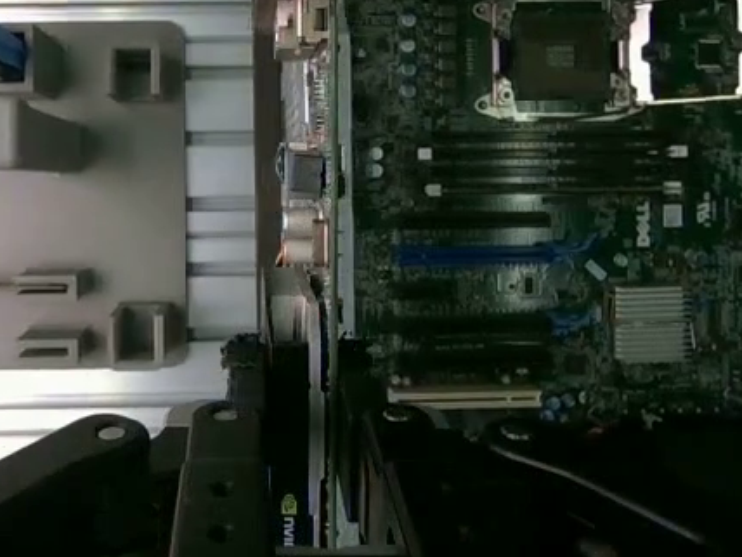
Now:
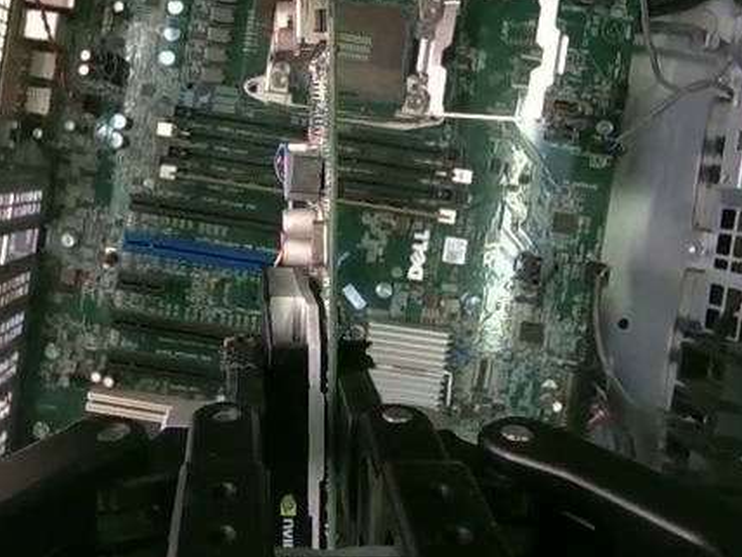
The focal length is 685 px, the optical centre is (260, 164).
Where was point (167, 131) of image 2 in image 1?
[427, 154]
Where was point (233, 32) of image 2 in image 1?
[457, 60]
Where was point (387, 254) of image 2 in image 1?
[617, 228]
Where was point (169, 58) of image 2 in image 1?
[411, 91]
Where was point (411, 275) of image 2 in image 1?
[640, 242]
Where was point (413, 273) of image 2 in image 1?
[641, 241]
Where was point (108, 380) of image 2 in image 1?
[406, 380]
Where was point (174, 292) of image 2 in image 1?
[442, 294]
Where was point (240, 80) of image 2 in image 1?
[469, 101]
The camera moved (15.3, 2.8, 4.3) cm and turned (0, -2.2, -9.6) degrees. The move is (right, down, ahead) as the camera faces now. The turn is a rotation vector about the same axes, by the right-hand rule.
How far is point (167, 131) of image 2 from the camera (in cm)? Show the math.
Match in image 1: (427, 154)
Lens distortion: small
Without the rotation = (427, 154) rotated by (0, 2.2, 9.6) degrees = (454, 184)
Disparity in x = 454 − 167 = 287 px
Pixels from centre = 454 − 260 = 194 px
Depth = (focal length × move right − pixels from centre × move ahead) / disparity = (685 × 15.3 − 194 × 4.3) / 287 = (10480.5 − 834.2) / 287 = 9646.3 / 287 = 33.6 cm
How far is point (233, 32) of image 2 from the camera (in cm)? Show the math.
Match in image 1: (457, 60)
Lens distortion: small
Without the rotation = (457, 60) rotated by (0, 2.2, 9.6) degrees = (501, 96)
Disparity in x = 501 − 233 = 268 px
Pixels from centre = 501 − 260 = 241 px
Depth = (focal length × move right − pixels from centre × move ahead) / disparity = (685 × 15.3 − 241 × 4.3) / 268 = (10480.5 − 1036.3) / 268 = 9444.2 / 268 = 35.2 cm
